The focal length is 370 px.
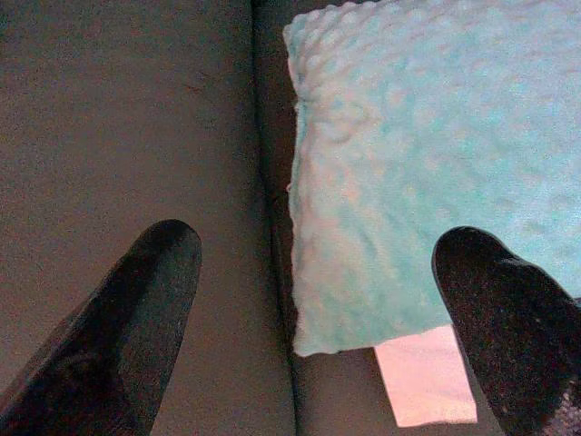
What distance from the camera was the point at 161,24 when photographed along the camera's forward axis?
9.80 inches

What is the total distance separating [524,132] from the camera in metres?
0.196

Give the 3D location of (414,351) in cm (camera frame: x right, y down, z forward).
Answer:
(7.1, 7.9, 21.8)

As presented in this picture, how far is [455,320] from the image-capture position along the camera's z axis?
93mm

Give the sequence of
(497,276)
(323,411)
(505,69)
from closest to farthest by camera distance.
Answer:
1. (497,276)
2. (505,69)
3. (323,411)

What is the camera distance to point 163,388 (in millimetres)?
78

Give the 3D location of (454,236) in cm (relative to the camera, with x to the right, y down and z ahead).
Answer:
(4.2, 0.5, 9.7)

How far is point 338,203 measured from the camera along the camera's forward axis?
0.224 m

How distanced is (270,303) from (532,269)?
0.602 ft

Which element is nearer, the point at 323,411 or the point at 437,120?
the point at 437,120

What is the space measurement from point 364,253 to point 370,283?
1.8 cm

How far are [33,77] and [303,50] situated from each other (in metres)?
0.181

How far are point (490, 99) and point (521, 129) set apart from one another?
0.024 meters

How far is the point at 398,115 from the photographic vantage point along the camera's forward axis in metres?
0.220

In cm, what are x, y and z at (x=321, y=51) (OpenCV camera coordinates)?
(2.0, -12.0, 26.5)

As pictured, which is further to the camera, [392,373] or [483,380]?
[392,373]

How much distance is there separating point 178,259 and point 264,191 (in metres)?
0.187

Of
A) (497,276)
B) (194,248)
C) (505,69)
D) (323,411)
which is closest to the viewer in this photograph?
(497,276)

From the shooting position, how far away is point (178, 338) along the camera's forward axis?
8.7 cm

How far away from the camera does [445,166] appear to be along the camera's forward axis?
205 millimetres

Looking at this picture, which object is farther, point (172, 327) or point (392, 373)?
point (392, 373)

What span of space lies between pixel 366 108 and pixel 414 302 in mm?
120

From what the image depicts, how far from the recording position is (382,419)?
239 mm
